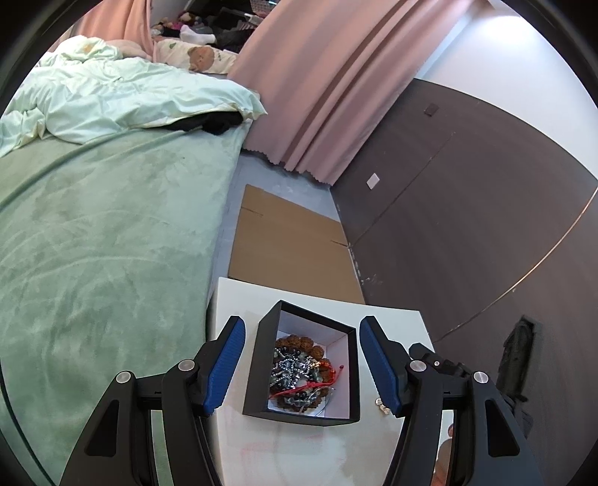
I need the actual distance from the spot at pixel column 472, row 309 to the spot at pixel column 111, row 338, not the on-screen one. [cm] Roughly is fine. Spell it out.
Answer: ninety-two centimetres
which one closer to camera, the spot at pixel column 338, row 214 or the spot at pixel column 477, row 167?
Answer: the spot at pixel column 477, row 167
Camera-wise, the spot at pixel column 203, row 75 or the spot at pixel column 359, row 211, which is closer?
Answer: the spot at pixel column 203, row 75
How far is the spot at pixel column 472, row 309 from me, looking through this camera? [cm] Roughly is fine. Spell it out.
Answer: sixty-three centimetres
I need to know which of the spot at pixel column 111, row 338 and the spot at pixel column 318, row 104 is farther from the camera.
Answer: the spot at pixel column 318, row 104
